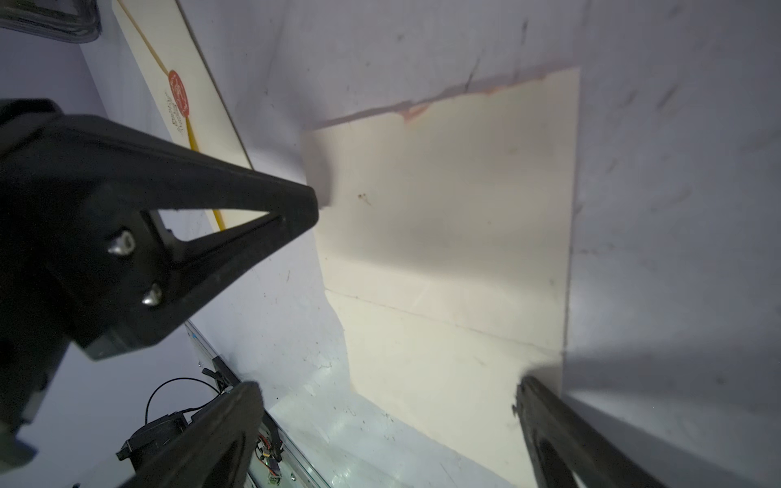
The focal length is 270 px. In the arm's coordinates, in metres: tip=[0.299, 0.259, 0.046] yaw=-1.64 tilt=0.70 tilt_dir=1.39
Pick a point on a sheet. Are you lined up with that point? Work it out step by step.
Sheet: pixel (439, 203)
Spot straight below the gripper: (435, 341)
Gap right in the picture ~ -0.001 m
Gap up in the picture ~ 0.057 m
Picture right, in the arm's axes = (cos(yaw), sin(yaw)) = (cos(-1.64), sin(-1.64)) = (-0.069, -0.998)
Picture up, in the arm's axes = (-sin(yaw), cos(yaw)) = (0.998, -0.069)
Move = gap right * picture right + gap up * picture up = -0.001 * (-0.069, -0.998) + 0.057 * (0.998, -0.069) = (0.057, -0.003) m
Target = tip + move = (0.299, 0.259) + (0.057, -0.003) = (0.356, 0.256) m
Distance to move = sqrt(0.057**2 + (-0.003)**2) = 0.057 m
Lined up (within 0.02 m)? 0.057 >= 0.02, so no
